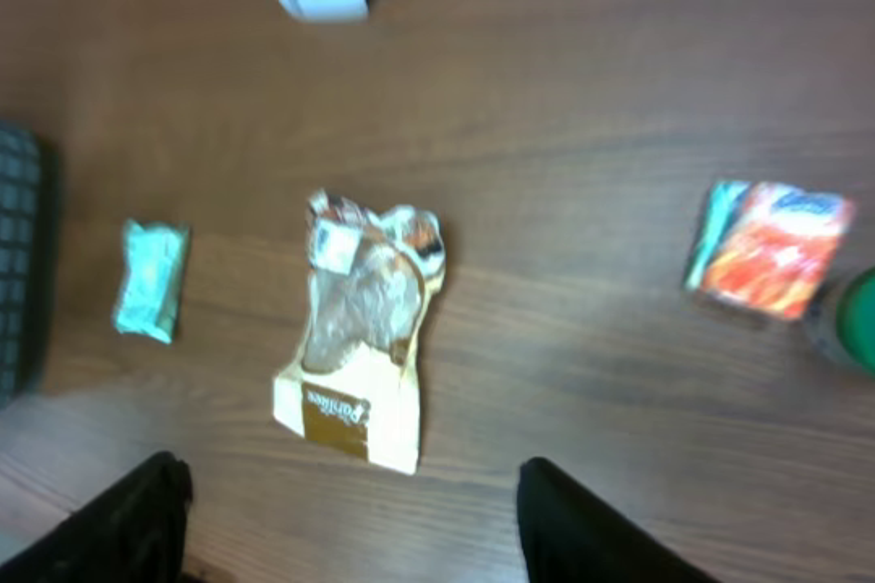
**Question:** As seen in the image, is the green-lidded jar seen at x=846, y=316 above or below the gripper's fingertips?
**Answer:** Above

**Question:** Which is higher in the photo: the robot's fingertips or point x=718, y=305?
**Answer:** Point x=718, y=305

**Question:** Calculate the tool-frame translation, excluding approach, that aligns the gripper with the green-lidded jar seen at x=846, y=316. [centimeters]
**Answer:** 25.9 cm right; 5.9 cm down

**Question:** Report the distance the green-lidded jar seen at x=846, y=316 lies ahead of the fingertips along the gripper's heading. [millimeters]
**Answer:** Approx. 180 mm

